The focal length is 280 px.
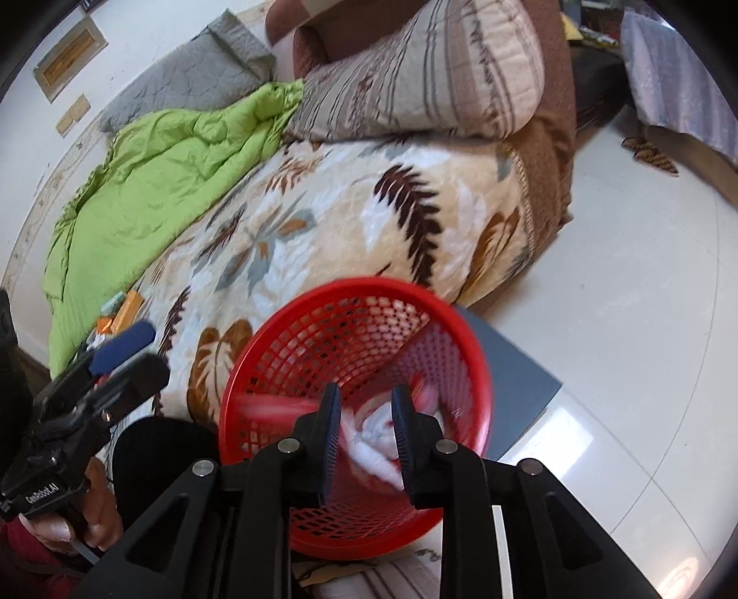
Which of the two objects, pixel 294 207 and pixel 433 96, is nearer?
pixel 433 96

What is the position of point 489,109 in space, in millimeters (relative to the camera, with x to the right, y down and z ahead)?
(141, -235, 231)

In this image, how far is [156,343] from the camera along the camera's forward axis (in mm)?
337

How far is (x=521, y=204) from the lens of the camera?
325mm

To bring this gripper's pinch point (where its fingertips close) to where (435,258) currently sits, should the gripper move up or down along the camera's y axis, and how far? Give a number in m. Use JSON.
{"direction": "up", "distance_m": 0.102}

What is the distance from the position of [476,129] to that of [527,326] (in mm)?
452

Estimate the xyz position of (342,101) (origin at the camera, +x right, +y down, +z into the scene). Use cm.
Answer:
(-4.2, -41.9, 42.7)

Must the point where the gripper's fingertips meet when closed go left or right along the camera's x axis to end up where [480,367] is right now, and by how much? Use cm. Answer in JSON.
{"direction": "right", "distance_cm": 6.8}

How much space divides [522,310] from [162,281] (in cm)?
77.2

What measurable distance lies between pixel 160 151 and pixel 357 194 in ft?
2.60

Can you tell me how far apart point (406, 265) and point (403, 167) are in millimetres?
137

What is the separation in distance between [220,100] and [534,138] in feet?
3.16

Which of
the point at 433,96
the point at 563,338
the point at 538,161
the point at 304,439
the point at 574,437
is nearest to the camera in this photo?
the point at 304,439

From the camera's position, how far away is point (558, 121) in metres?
0.27

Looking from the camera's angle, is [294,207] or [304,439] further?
[294,207]

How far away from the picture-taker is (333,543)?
131mm

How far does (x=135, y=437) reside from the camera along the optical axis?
19.3cm

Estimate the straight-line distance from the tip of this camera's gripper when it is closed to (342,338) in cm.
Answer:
15.2

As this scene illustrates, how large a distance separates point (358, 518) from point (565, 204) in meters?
0.54

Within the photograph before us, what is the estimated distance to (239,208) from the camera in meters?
0.49

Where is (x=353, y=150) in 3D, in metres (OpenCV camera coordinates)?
(-0.019, -0.278, 0.412)

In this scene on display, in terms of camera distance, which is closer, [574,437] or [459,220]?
[459,220]

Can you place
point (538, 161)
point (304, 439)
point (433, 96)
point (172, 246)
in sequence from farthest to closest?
point (172, 246), point (538, 161), point (433, 96), point (304, 439)

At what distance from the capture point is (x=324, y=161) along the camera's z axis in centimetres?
43.8

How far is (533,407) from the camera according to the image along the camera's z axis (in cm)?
28.4

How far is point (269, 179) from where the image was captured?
49.8 centimetres

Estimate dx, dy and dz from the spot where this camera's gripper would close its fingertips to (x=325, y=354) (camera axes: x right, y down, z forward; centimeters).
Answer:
(-4.0, 0.0, 15.3)
